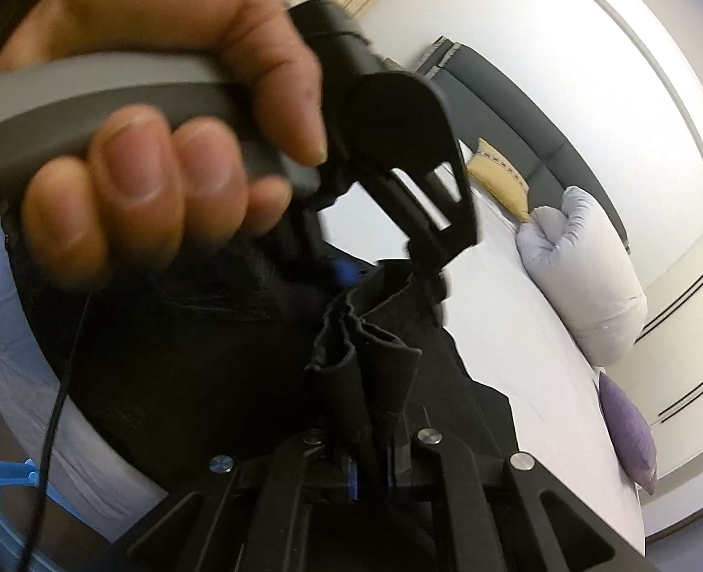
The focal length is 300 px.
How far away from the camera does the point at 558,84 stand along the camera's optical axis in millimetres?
1295

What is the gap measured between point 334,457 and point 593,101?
2.387 m

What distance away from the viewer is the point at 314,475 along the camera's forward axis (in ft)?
0.221

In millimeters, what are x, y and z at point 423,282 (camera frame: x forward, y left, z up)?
(150, -36, 2)

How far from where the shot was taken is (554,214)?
1007 mm

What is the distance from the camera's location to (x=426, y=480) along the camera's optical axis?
0.064m

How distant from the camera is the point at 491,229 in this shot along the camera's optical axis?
95.4cm

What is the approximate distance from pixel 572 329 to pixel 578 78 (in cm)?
173.6

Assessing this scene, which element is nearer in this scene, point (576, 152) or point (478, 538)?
point (478, 538)

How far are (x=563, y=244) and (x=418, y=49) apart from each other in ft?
5.060

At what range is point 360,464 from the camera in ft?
0.243

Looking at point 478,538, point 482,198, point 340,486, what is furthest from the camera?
point 482,198

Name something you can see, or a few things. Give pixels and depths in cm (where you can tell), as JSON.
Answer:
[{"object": "dark headboard", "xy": [516, 109], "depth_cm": 138.3}, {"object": "yellow cushion", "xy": [502, 178], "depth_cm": 125.1}, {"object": "purple cushion", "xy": [625, 430]}, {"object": "pants", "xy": [368, 351]}, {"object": "white rolled duvet", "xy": [586, 272], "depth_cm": 79.4}]

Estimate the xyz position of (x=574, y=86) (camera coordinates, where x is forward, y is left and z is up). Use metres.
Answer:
(1.261, -1.437, 1.345)

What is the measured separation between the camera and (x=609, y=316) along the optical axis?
80.1 centimetres

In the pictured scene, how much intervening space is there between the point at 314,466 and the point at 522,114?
6.512 ft

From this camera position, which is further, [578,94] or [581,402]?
[578,94]

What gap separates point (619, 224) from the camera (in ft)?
4.892
